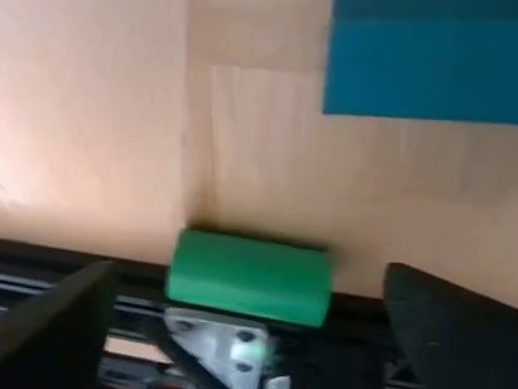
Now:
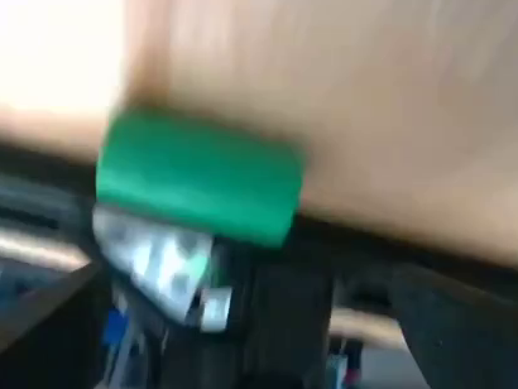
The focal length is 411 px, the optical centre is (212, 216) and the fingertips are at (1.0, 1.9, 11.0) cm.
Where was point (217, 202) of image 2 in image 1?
[265, 298]
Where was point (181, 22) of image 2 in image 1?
[221, 166]
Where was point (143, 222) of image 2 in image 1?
[209, 317]
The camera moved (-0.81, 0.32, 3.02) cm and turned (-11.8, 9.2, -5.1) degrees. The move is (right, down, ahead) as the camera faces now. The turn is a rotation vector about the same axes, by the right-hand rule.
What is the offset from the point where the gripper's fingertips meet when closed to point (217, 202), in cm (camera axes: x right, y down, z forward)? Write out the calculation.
In image 1: (265, 298)
Lens distortion: small
Corrected for the turn = (265, 298) rotated by (11.8, -9.2, 5.1) degrees = (195, 213)
Disparity in x = 195 - 217 = -22 px
Pixels from centre = 195 - 212 = -17 px
Depth = (focal length * move right - pixels from centre * move ahead) / disparity = (411 * (-0.81) - (-17) * 3.02) / (-22) = (-332.91 - (-51.34)) / (-22) = -281.57 / (-22) = 12.8 cm
Right of the camera = (x - centre x) * depth / focal length = (217 - 212) * 12.8 / 411 = 0.2 cm
Down from the camera = (y - centre y) * depth / focal length = (202 - 216) * 12.8 / 411 = -0.4 cm
Offset = (right, down, depth) - fingertips = (0.2, -0.4, 12.8) - (1.0, 1.9, 11.0) = (-0.8, -2.3, 1.8) cm
If I closed now, would that point be between the fingertips? no
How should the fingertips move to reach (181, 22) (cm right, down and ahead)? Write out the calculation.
In image 1: (221, 166)
Lens distortion: small
Corrected for the turn = (221, 166) rotated by (11.8, -9.2, 5.1) degrees = (162, 74)
Disparity in y = 74 - 22 = 52 px
Pixels from centre = 74 - 216 = -142 px
Depth = (focal length * move down - pixels from centre * move ahead) / disparity = (411 * 0.32 - (-142) * 3.02) / 52 = (131.52 - (-428.84)) / 52 = 560.36 / 52 = 10.8 cm
Right of the camera = (x - centre x) * depth / focal length = (181 - 212) * 10.8 / 411 = -0.8 cm
Down from the camera = (y - centre y) * depth / focal length = (22 - 216) * 10.8 / 411 = -5.1 cm
Offset = (right, down, depth) - fingertips = (-0.8, -5.1, 10.8) - (1.0, 1.9, 11.0) = (-1.8, -7.0, -0.2) cm
If I closed now, would that point be between the fingertips? no
